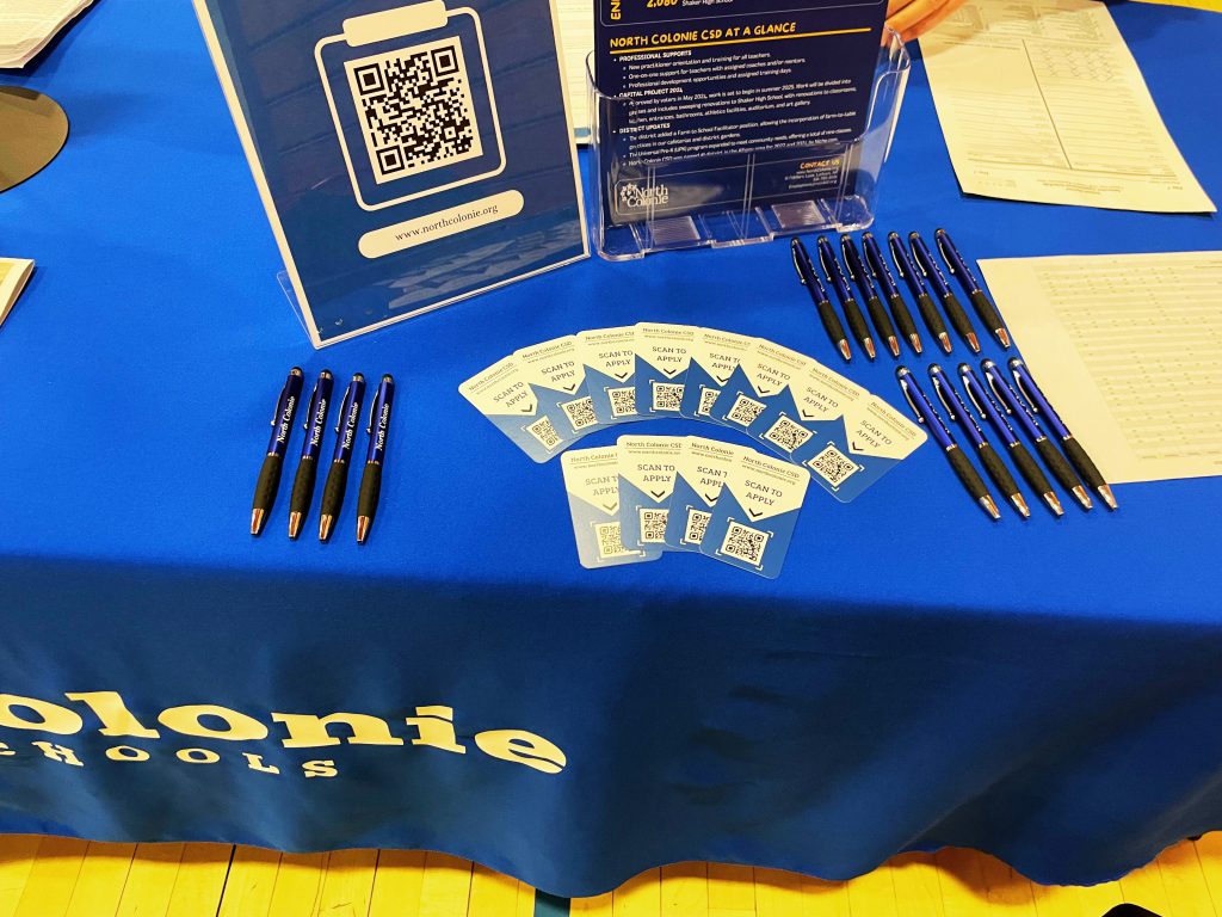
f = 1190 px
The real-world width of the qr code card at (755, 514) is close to 0.057 m.
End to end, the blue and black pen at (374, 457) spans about 0.121 m.
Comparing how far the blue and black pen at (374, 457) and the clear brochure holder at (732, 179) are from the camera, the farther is the clear brochure holder.
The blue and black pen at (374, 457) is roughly 0.014 m across.
